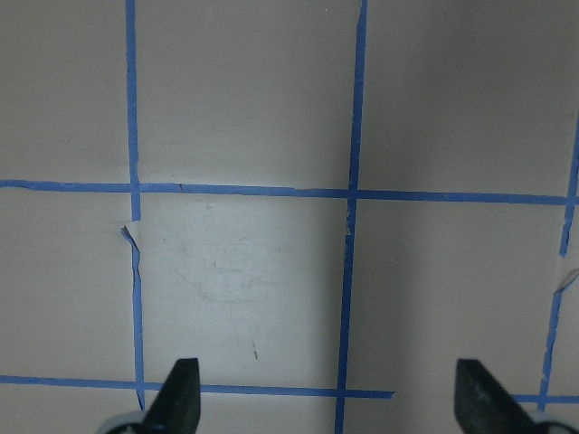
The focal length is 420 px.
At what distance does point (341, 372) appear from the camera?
0.493 metres

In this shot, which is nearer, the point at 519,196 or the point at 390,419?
the point at 519,196

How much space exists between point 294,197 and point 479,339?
0.890 feet

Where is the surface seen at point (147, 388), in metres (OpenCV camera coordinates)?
(-0.175, 0.206, 0.499)

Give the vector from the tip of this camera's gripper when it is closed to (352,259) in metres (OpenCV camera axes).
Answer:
(0.054, -0.009, 0.311)

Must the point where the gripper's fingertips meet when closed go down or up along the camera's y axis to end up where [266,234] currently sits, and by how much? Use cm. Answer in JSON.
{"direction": "up", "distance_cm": 3.8}

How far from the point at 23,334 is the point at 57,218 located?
148 mm

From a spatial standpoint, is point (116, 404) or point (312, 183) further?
point (116, 404)

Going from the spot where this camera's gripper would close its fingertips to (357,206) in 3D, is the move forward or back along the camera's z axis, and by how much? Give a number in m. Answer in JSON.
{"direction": "forward", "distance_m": 0.301}

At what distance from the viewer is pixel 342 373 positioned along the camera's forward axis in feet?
1.620

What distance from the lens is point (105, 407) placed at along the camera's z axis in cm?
50.3

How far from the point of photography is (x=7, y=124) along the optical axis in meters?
0.450

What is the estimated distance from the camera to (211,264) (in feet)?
1.552

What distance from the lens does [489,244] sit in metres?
0.468

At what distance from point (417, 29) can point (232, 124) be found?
0.709 ft

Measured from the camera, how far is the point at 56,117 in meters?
0.448

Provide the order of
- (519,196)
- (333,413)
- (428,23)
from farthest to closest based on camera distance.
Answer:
1. (333,413)
2. (519,196)
3. (428,23)

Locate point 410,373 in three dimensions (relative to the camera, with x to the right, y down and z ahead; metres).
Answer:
(0.138, 0.186, 0.493)

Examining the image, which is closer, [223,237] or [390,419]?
[223,237]

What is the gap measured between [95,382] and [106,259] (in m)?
0.153

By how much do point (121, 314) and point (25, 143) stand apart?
0.216 metres

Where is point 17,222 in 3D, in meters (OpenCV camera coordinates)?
(-0.309, 0.007, 0.467)

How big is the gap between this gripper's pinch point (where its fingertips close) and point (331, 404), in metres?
0.380

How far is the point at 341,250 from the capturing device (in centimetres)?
47.0

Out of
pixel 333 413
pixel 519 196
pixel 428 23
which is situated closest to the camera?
pixel 428 23

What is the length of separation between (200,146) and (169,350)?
24.1cm

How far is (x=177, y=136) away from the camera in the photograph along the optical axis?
45.1 cm
